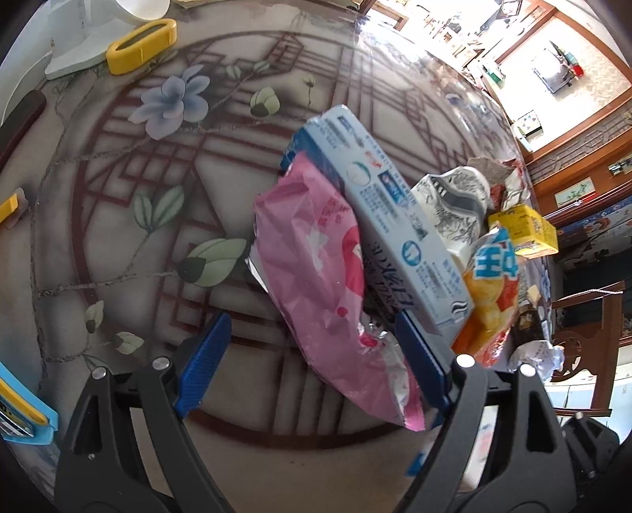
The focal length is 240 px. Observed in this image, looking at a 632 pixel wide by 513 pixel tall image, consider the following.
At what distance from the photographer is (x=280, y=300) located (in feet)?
0.393

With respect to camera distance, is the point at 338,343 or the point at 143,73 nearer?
the point at 338,343

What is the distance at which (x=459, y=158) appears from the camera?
0.822ft

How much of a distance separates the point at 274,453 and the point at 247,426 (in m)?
0.027

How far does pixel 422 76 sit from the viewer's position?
29.7cm

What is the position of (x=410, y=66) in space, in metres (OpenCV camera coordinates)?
(0.158, -0.298, 0.295)

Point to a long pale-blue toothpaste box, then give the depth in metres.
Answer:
[391, 221], 0.118 metres

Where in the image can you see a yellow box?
[525,231]

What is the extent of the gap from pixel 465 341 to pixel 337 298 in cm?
11.2

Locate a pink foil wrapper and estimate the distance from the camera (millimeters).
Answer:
[316,272], 108 millimeters

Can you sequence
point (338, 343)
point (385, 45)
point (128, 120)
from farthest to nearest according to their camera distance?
point (385, 45)
point (128, 120)
point (338, 343)

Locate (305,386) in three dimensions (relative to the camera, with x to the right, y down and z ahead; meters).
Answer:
(-0.005, 0.084, 0.130)

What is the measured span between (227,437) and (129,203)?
0.519 feet

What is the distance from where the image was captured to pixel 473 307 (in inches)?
4.97

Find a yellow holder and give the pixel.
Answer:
(142,47)

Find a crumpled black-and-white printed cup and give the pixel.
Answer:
(454, 201)

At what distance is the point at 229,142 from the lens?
15.5 centimetres

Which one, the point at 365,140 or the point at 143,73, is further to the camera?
the point at 143,73

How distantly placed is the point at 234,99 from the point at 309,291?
16.6cm

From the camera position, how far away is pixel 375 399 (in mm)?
109

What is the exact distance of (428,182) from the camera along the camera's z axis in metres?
0.174

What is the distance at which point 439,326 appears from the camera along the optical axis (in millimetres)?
114
